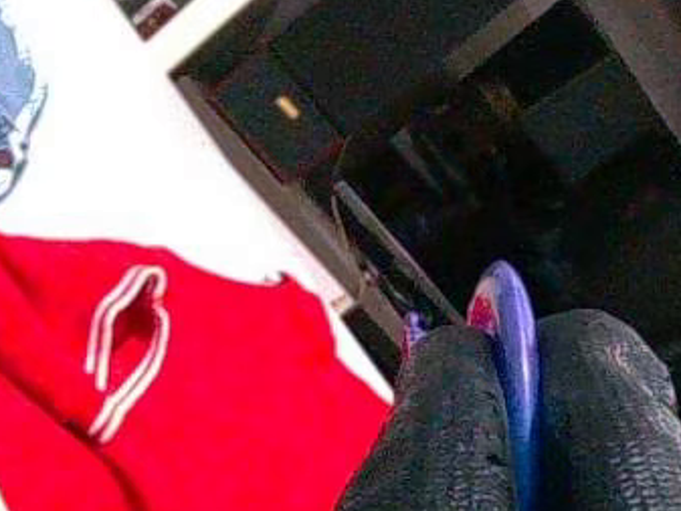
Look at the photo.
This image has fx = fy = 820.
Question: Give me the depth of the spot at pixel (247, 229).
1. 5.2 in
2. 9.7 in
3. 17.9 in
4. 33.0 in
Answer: 4. 33.0 in

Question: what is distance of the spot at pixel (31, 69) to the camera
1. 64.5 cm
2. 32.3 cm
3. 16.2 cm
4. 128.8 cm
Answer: 1. 64.5 cm

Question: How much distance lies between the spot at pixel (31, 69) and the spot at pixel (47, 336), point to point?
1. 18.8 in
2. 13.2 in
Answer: 2. 13.2 in

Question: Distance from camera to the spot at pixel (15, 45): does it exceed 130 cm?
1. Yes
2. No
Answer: 2. No

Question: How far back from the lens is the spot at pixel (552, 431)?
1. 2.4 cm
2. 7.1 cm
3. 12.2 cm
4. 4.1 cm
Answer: 2. 7.1 cm

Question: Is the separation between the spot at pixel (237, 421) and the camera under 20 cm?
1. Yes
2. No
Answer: 2. No

